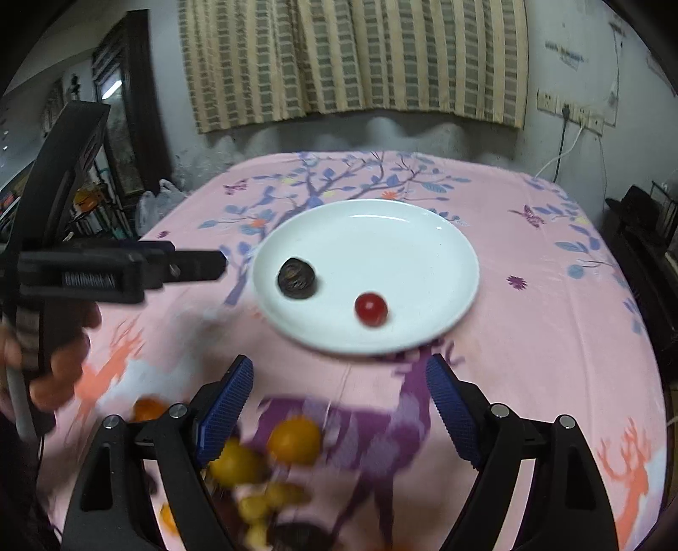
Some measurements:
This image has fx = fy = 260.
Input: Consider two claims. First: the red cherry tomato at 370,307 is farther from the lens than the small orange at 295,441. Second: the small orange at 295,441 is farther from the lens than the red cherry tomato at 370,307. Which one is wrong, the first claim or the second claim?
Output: The second claim.
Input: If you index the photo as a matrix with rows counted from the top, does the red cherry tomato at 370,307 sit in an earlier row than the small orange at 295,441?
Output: Yes.
